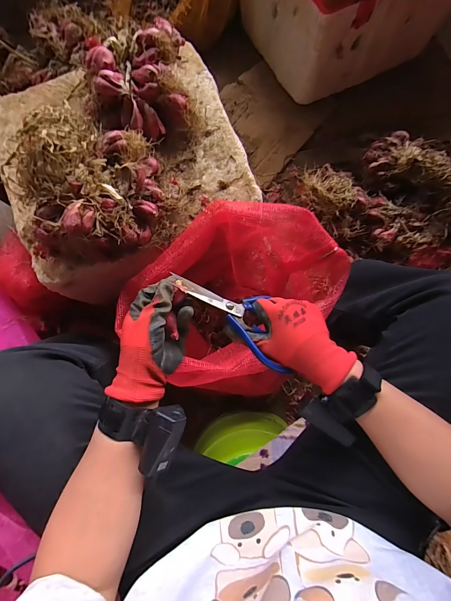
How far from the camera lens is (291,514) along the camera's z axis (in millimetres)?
313

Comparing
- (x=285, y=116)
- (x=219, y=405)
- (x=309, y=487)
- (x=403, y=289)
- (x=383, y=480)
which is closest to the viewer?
(x=383, y=480)

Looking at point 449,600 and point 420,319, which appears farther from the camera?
point 420,319

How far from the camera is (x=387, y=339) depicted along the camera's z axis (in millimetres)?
411

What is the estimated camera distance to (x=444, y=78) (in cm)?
102.5

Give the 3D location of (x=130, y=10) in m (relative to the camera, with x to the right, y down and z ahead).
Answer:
(-0.317, -0.965, 0.956)

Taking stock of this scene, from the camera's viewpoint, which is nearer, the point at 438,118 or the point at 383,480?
the point at 383,480

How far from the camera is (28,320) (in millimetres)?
658

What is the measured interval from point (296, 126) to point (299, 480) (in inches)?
37.91

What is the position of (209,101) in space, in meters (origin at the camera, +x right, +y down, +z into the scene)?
(-0.032, -0.397, 0.572)

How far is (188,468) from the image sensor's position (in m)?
0.405

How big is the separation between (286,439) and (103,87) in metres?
0.669

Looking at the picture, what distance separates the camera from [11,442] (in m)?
0.313

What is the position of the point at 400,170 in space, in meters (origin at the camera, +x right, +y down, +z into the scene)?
(0.480, -0.356, 0.787)

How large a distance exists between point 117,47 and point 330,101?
756 millimetres

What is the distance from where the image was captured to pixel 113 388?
0.317 m

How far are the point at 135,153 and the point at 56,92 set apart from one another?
0.961 feet

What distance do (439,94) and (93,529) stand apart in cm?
150.4

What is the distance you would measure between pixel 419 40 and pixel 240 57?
57.3cm

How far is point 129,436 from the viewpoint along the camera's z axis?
307 millimetres

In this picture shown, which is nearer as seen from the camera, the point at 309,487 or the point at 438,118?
the point at 309,487

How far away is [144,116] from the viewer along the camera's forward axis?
49.8 centimetres

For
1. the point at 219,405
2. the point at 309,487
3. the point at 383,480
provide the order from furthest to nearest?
the point at 219,405
the point at 309,487
the point at 383,480
